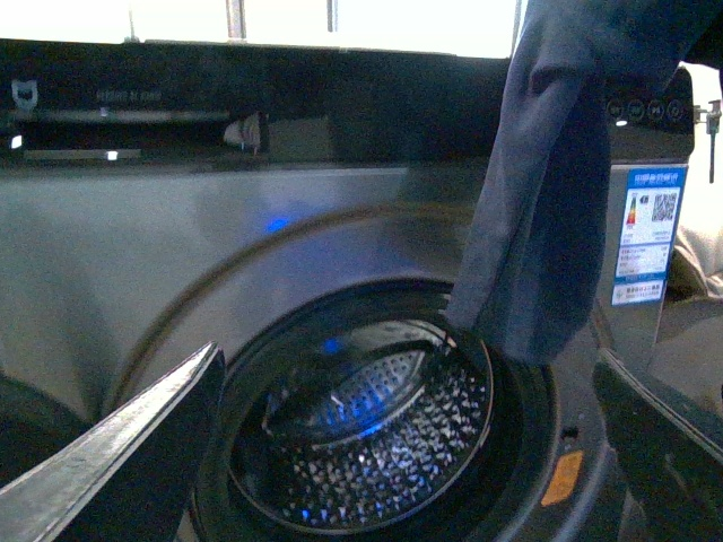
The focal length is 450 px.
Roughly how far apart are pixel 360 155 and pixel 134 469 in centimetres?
27.7

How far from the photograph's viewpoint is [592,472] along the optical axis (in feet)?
1.67

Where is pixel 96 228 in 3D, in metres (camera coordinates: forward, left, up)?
(0.284, 0.168, 0.031)

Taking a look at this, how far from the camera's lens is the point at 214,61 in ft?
0.91

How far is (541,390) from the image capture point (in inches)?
18.10

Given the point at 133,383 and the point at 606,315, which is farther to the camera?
the point at 606,315

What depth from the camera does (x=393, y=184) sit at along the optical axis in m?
0.33

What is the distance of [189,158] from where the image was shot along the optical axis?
28.7cm

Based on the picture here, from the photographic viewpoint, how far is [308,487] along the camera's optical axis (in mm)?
698

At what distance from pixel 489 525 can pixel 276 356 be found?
13.79 inches

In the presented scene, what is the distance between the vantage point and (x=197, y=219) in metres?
0.30

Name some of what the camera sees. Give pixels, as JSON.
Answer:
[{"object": "clothes", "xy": [554, 202]}]

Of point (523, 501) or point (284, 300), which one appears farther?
point (523, 501)

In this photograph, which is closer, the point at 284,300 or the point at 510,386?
the point at 284,300

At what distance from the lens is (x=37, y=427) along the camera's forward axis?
11.22 inches

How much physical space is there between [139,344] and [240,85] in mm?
189

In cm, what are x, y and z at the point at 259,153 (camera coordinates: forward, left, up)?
(29.8, 6.7, 8.3)

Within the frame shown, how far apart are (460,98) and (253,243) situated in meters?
0.18
